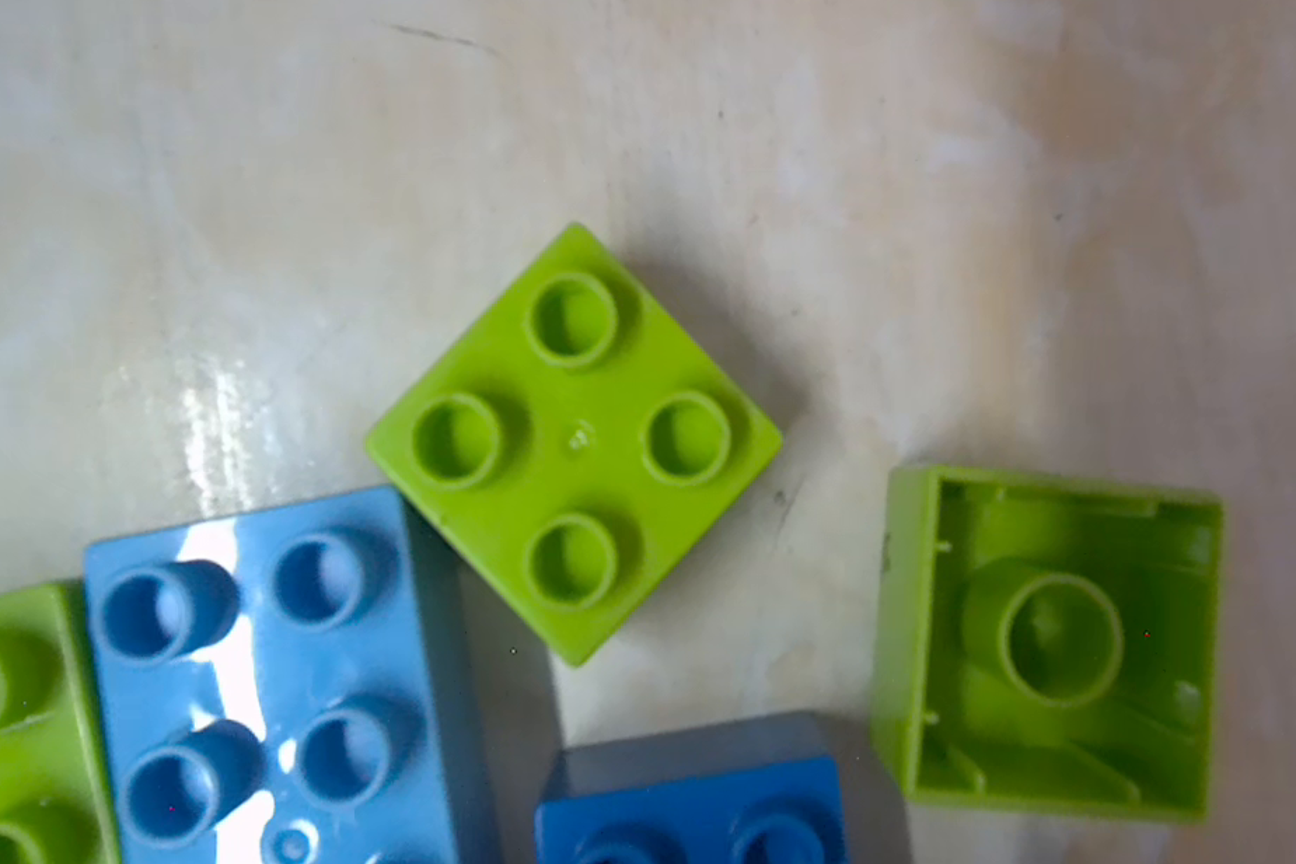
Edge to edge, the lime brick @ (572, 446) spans 3.1 cm.
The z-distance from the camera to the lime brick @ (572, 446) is 9.7 cm.
